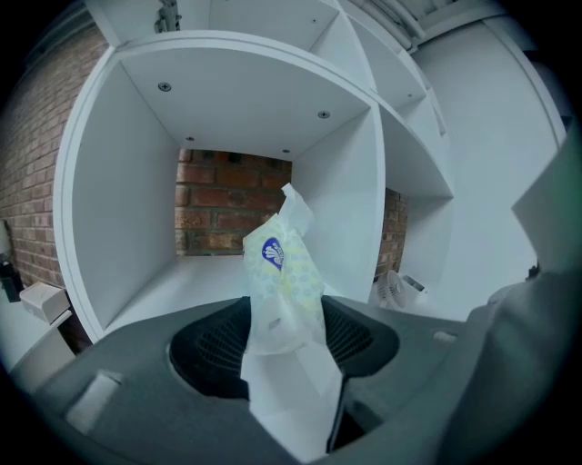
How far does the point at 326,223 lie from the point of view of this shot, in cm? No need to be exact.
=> 20 cm.
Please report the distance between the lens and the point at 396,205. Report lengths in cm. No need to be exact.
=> 65 cm.
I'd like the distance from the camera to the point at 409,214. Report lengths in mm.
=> 602 mm.
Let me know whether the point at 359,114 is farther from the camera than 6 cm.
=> Yes.
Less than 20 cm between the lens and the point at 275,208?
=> No.
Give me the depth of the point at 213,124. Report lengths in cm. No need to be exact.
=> 16 cm.
